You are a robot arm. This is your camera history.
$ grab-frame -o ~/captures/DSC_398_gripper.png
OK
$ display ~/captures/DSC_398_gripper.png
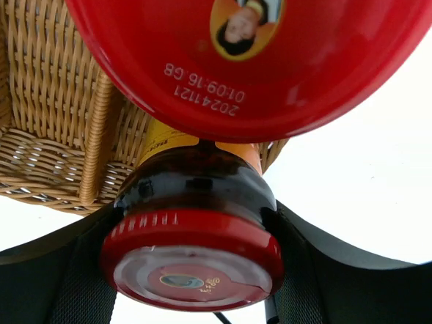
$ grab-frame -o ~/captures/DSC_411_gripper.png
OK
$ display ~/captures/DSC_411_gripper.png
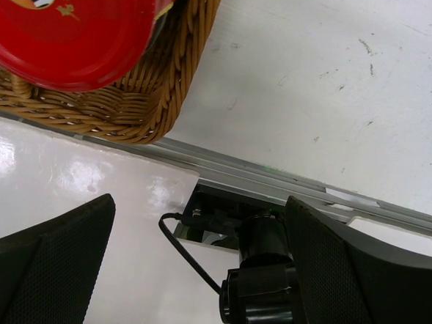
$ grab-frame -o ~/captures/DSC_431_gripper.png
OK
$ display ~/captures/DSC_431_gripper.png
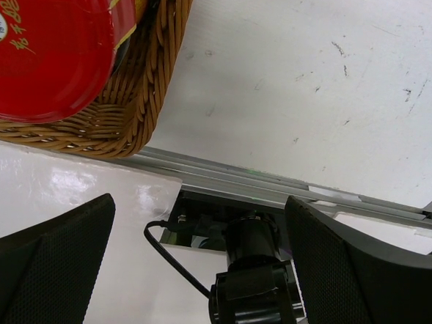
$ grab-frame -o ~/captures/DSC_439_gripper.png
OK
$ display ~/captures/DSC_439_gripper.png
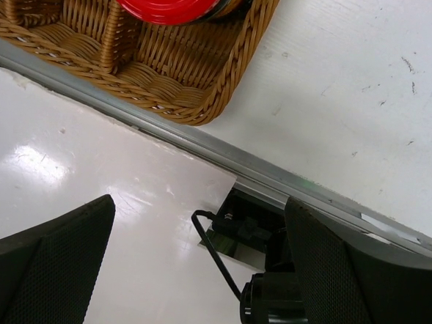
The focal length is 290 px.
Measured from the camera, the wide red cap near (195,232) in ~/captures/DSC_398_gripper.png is 0.075 m away.
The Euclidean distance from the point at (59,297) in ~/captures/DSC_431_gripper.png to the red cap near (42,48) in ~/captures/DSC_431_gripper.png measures 0.080 m.
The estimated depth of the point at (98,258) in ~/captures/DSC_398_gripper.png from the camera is 0.100 m.
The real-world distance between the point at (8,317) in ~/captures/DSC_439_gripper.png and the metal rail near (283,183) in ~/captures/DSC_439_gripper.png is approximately 0.301 m.
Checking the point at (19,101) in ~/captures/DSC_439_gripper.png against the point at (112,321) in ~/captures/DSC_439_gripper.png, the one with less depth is the point at (19,101) in ~/captures/DSC_439_gripper.png.
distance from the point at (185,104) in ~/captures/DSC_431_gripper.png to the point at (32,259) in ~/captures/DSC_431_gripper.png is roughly 0.195 m
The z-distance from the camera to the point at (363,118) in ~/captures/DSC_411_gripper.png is 0.271 m.
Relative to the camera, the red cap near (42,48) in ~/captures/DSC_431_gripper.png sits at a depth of 0.079 m.
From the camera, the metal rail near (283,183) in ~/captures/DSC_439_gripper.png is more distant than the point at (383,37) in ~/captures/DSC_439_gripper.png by 0.098 m.
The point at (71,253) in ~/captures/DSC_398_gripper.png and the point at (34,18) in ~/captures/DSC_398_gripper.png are 0.167 m apart.
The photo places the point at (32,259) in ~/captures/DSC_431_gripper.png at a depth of 0.081 m.
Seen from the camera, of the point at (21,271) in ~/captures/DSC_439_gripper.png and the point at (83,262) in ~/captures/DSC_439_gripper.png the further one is the point at (83,262) in ~/captures/DSC_439_gripper.png.
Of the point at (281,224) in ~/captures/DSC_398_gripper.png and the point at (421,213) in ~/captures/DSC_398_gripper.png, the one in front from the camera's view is the point at (281,224) in ~/captures/DSC_398_gripper.png.
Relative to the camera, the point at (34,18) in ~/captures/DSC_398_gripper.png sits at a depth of 0.178 m.
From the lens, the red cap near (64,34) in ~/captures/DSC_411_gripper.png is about 0.086 m away.
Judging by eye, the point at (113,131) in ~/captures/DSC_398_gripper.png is 0.213 m from the camera.
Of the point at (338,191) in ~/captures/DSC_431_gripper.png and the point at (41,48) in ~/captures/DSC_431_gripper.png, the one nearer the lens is the point at (41,48) in ~/captures/DSC_431_gripper.png.
